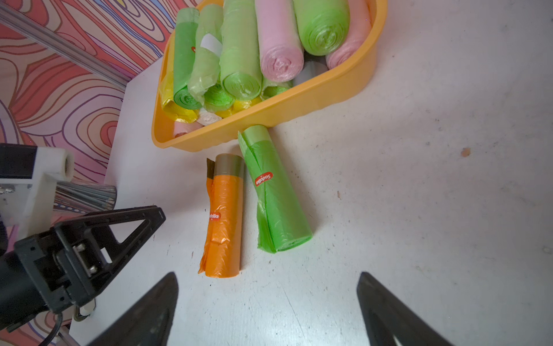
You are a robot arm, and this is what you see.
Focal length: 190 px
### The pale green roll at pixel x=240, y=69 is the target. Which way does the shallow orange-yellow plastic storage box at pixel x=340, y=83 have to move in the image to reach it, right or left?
left

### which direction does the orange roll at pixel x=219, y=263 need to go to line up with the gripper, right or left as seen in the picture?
right

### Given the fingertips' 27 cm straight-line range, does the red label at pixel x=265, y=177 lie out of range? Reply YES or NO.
NO.

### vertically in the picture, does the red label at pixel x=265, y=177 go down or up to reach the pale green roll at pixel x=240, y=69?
up

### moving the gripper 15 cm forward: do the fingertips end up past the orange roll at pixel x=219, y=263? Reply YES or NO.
YES.

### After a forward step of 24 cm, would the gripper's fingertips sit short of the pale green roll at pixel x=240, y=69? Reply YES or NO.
NO.

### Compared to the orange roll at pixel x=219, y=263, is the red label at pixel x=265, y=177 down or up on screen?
up

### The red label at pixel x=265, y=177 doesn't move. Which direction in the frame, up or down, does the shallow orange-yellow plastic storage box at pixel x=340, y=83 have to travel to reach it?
down

